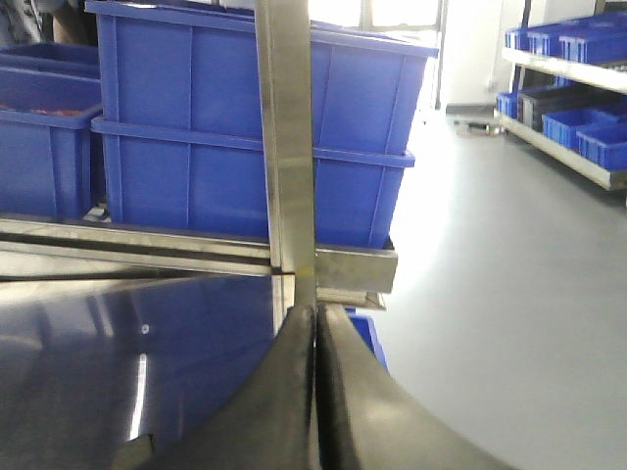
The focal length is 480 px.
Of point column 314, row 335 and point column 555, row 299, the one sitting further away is point column 555, row 299.
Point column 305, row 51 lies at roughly 0.586 m from the camera.
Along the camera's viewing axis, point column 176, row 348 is 0.552 m out.
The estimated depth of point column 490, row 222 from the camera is 3.082 m.
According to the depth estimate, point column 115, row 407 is 0.469 m from the camera.
